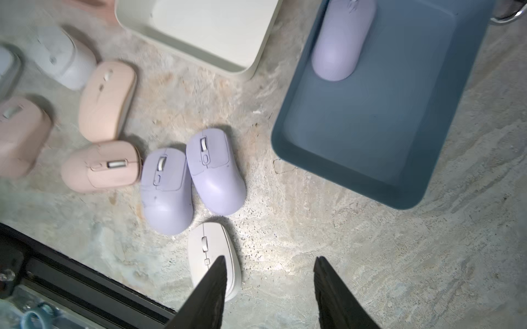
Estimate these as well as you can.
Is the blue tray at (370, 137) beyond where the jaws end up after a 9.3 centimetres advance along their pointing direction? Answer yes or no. yes
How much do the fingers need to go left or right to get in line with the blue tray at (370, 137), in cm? It comes to 13.9 centimetres to the right.
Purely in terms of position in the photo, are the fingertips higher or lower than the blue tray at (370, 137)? In the photo, the fingertips appear lower than the blue tray at (370, 137).
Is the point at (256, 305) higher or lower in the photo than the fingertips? The point at (256, 305) is lower in the photo.
